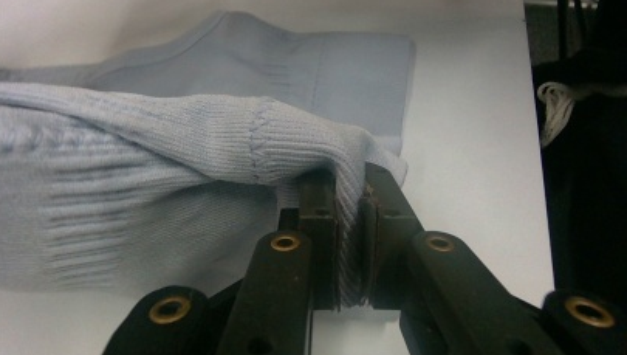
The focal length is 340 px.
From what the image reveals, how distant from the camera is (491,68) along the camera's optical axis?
0.716ft

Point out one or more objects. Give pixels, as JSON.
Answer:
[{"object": "garment", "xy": [215, 140]}]

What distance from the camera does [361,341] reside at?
163 mm

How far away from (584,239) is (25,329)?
1.030ft

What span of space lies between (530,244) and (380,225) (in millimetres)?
137

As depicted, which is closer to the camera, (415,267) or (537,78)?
(415,267)

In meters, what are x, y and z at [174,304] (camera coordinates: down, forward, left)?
(0.023, 0.060, 0.025)

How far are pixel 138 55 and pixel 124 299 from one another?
164 mm

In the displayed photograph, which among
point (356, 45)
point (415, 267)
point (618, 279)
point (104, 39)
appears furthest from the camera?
point (104, 39)

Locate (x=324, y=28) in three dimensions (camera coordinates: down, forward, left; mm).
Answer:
(-108, 244, -8)

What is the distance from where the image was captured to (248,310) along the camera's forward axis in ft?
0.18

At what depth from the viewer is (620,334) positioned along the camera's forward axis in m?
0.05

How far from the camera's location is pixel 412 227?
0.08 meters

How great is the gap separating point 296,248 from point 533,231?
16.0 cm

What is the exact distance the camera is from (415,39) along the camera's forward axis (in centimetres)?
23.3

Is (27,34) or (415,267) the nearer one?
(415,267)

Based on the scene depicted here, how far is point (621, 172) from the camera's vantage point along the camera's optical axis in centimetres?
19.3

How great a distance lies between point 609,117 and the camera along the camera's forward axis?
0.733 feet
